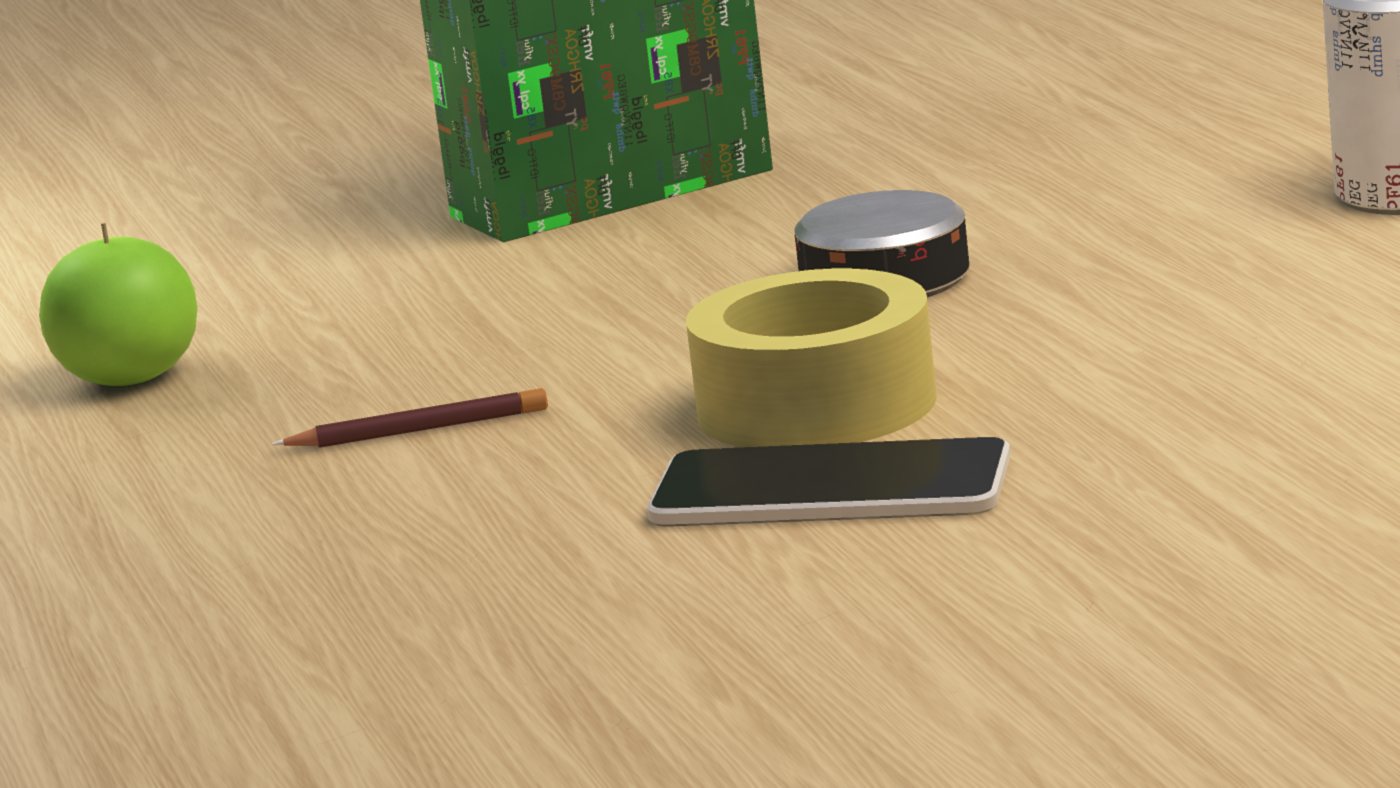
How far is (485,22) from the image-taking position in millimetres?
2049

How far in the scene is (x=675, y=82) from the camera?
2.11 m

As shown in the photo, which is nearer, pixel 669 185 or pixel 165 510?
pixel 165 510

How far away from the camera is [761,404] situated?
174.0 cm

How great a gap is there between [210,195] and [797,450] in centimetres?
62.6

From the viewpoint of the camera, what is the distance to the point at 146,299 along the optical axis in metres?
1.90

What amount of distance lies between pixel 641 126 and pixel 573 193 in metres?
0.05

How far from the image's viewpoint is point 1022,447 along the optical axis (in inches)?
67.51

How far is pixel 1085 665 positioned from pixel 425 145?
2.911 ft

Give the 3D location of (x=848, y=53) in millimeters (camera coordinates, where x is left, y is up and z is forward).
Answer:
(-90, 206, 2371)

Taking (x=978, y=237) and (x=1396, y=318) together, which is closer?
(x=1396, y=318)

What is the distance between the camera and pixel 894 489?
166.2 centimetres

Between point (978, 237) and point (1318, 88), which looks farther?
point (1318, 88)

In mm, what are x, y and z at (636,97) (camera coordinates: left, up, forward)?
(34, 159, 2104)

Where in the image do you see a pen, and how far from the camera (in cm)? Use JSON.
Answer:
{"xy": [420, 419], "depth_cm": 181.8}

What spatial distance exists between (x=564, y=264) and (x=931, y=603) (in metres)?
0.53

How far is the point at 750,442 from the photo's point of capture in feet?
5.74

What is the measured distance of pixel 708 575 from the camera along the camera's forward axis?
5.307 feet
